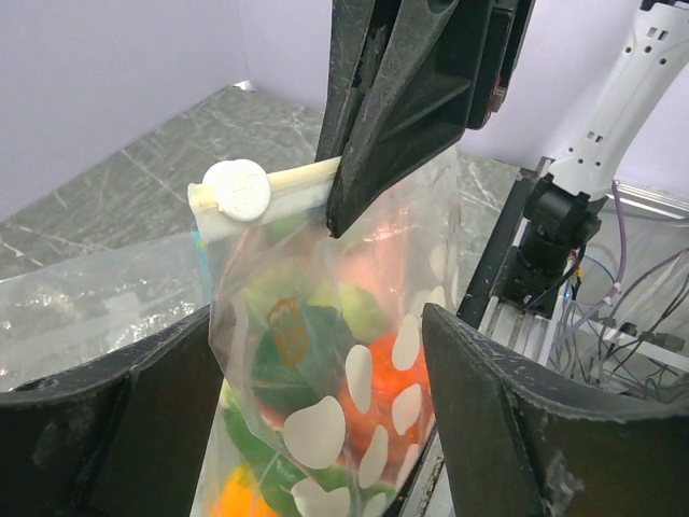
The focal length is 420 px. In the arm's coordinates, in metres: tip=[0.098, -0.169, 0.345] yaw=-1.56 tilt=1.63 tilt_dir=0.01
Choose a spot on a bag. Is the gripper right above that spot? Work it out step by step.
Bag: at (326, 409)
Going straight down, the gripper lands: below the image
Error right in the image ≈ -0.007 m
Error up in the image ≈ -0.016 m (measured in the arm's xy plane; from this camera angle, the point appears above the landing spot)
Image right, in the arm's axes = (cos(yaw), sin(yaw)) = (cos(-1.56), sin(-1.56)) = (0.011, -1.000)
Image up, in the arm's axes = (-sin(yaw), cos(yaw)) = (1.000, 0.011)
Move = error right × image right + error up × image up = -0.007 × (0.011, -1.000) + (-0.016) × (1.000, 0.011) = (-0.016, 0.007) m
Goal = tip + move = (0.098, -0.169) + (-0.016, 0.007) = (0.082, -0.162) m
Distance to move = √((-0.016)² + 0.007²) = 0.017 m
Lined up (within 0.02 m)? 0.017 < 0.02, so yes
